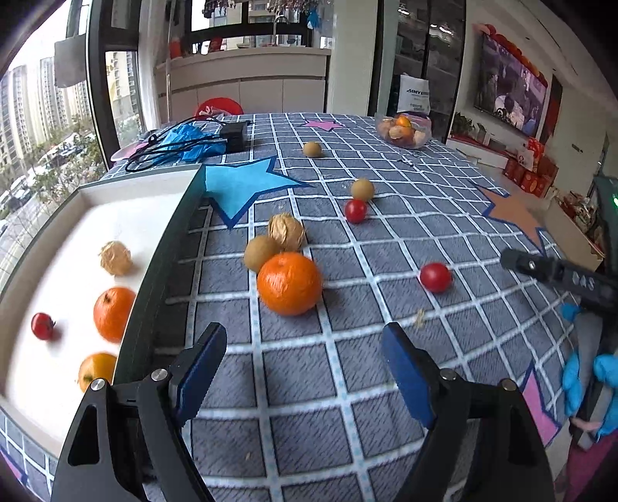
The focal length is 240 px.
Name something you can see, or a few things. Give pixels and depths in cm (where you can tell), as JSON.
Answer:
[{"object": "orange", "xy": [289, 284], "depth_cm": 12.8}, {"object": "brown fruit", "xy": [260, 252], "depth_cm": 15.5}, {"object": "checked tablecloth", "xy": [309, 386], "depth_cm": 11.6}, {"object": "white tray", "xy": [58, 247]}]

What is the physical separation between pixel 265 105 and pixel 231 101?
0.974 ft

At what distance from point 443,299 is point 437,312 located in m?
0.01

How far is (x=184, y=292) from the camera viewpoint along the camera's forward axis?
0.507ft

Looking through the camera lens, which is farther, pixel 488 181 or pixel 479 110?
pixel 479 110

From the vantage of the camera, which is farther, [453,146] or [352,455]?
[453,146]

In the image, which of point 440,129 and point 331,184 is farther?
point 440,129

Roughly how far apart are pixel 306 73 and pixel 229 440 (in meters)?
1.73

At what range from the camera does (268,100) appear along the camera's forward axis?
129.0 cm

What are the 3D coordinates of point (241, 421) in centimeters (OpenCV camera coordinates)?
(-3.2, 8.1, 10.0)

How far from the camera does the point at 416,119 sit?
1396mm

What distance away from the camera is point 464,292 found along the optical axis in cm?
16.3

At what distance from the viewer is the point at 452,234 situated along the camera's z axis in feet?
0.70

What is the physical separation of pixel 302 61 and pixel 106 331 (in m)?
1.69

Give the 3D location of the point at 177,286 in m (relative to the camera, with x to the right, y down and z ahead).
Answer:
(-0.092, 0.017, 0.157)

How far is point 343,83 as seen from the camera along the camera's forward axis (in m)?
1.19

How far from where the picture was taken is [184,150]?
31.0cm

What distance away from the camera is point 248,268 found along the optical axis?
161mm
